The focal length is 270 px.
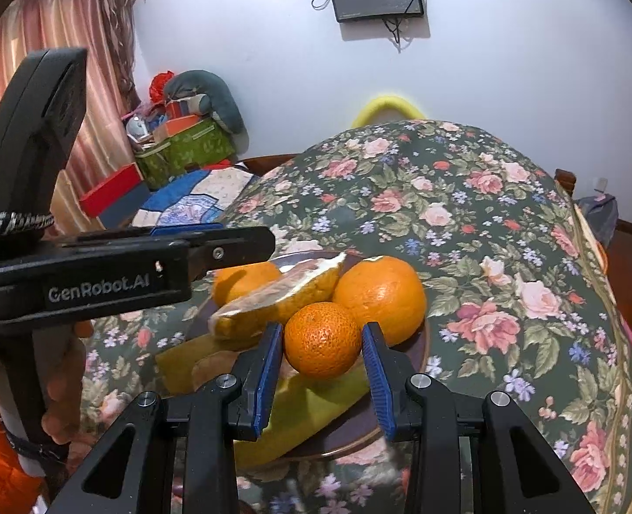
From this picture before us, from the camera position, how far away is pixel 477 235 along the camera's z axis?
0.268m

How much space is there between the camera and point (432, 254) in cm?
27.2

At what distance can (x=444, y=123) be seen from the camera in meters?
0.474

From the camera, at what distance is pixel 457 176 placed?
0.366m

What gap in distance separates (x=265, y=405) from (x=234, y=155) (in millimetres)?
1850

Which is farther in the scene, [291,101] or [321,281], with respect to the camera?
[291,101]

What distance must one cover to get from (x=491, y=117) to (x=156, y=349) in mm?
1439

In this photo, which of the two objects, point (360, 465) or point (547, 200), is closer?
point (360, 465)

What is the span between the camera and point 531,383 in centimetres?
13.2

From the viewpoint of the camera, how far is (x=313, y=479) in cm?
12.1

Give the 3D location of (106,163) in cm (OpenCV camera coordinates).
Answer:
(-130.1, -59.2, 123.1)

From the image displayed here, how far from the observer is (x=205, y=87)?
124.6 cm

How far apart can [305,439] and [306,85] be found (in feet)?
4.865

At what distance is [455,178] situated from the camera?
36.4 cm

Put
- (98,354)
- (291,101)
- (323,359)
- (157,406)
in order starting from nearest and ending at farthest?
1. (157,406)
2. (323,359)
3. (98,354)
4. (291,101)

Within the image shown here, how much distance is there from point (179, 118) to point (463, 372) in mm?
1652

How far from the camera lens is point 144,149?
132.4 centimetres

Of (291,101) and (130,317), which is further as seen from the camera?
(291,101)

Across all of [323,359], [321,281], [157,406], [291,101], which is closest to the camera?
[157,406]

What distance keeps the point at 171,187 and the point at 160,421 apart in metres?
1.023

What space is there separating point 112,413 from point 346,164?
490mm

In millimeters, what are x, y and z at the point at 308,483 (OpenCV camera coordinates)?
(-5, 134, 120)

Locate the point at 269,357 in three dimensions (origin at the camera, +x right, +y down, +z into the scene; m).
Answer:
(-0.017, 0.036, 0.092)
